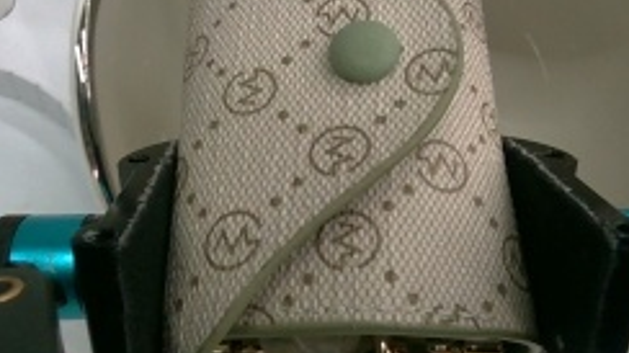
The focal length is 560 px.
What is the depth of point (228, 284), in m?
0.084
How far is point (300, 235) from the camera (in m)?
0.084
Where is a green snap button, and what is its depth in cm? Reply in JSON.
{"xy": [367, 50], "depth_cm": 9.1}
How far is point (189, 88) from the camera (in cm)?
10.1
